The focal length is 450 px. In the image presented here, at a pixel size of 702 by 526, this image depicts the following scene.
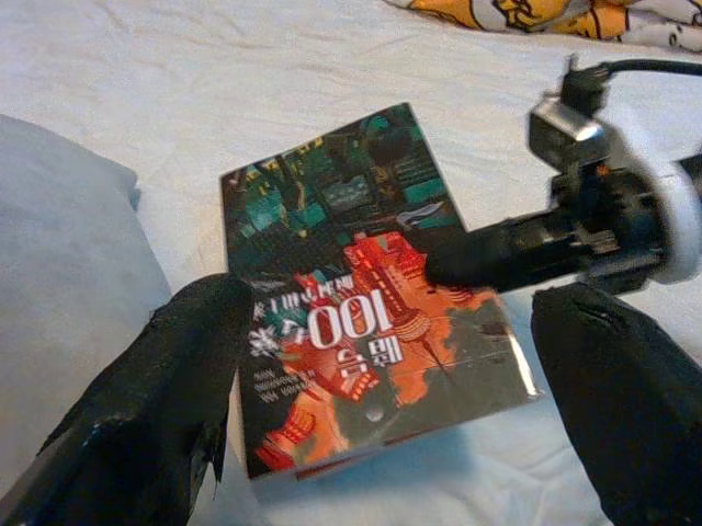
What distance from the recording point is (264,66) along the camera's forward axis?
61.7cm

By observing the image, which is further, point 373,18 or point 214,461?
point 373,18

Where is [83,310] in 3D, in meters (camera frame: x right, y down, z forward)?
(-0.103, 0.017, 0.169)

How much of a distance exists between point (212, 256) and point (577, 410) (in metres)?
0.313

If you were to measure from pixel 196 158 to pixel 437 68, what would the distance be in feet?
1.220

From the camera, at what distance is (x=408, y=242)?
0.898 feet

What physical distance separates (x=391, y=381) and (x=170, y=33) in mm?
675

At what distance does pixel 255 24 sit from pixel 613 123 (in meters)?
0.656

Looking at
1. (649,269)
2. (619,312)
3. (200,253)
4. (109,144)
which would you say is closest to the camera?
(619,312)

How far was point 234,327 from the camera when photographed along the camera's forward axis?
0.295 feet

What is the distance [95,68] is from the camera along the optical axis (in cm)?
58.8

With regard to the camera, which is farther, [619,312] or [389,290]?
[389,290]

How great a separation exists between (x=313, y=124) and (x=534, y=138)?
0.331m

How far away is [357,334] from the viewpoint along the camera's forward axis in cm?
25.3

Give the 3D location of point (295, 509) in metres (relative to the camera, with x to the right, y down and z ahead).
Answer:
(-0.031, 0.128, 0.234)

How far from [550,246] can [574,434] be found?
0.161 m

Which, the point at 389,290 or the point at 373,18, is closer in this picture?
the point at 389,290

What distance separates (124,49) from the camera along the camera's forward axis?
0.631 metres

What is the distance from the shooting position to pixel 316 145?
0.342 metres

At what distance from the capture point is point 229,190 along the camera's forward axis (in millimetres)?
353

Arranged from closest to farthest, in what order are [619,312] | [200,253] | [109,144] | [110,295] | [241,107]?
[619,312] → [110,295] → [200,253] → [109,144] → [241,107]

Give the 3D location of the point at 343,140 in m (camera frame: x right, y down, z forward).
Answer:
(-0.008, -0.093, 0.335)

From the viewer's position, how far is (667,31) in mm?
697
